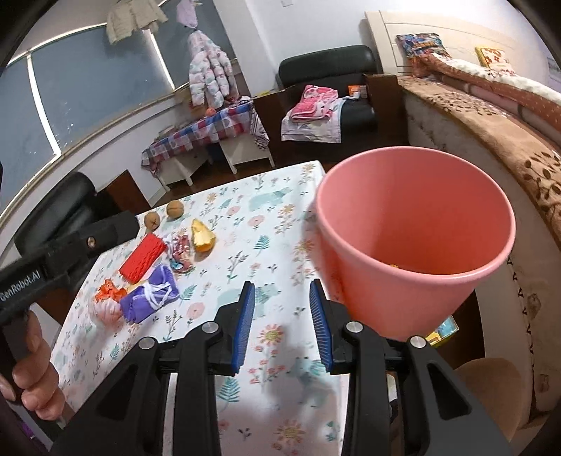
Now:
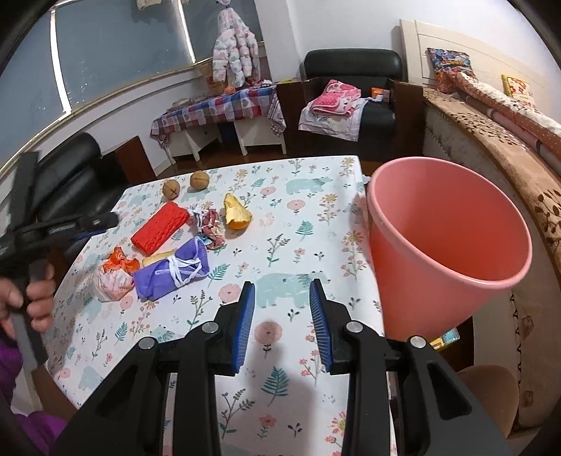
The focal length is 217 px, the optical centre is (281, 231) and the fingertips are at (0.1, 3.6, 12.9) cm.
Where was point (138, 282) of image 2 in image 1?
[123, 308]
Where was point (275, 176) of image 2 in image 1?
[240, 195]
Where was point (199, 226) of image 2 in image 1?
[170, 253]
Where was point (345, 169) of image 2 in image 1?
[304, 177]
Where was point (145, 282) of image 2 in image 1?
[128, 307]
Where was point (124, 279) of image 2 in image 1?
[113, 306]
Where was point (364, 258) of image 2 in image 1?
[312, 266]
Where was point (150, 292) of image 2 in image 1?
[133, 316]
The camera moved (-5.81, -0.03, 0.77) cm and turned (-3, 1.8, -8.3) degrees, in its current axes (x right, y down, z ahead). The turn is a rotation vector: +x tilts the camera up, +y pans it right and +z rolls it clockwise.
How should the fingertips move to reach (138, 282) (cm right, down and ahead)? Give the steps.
Same point in image 1: (123, 308)
Lens distortion: too large to triangulate
Depth by eye ~ 19.9 cm
Right of the camera ~ -16.1 cm
Down from the camera ~ 5.7 cm
Offset = (right, down, depth) - fingertips = (-16.1, 5.7, 19.9) - (0.1, 3.6, 12.9) = (-16.2, 2.1, 7.0) cm
Between the fingers? no
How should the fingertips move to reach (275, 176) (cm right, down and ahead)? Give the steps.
Same point in image 1: (240, 195)
Lens distortion: small
With the camera's turn undone = (240, 195) rotated by (3, -1.8, 8.3) degrees = (239, 177)
Disparity in x = 239 - 275 = -36 px
Pixels from centre = 239 - 281 = -42 px
Depth = (focal length * move right - pixels from centre * move ahead) / disparity = (217 * (-5.81) - (-42) * 0.77) / (-36) = (-1260.77 - (-32.34)) / (-36) = -1228.43 / (-36) = 34.1 cm
Right of the camera ~ -1.1 cm
Down from the camera ~ -8.9 cm
Offset = (right, down, depth) - fingertips = (-1.1, -8.9, 34.1) - (0.1, 3.6, 12.9) = (-1.2, -12.5, 21.2) cm
Between the fingers? no
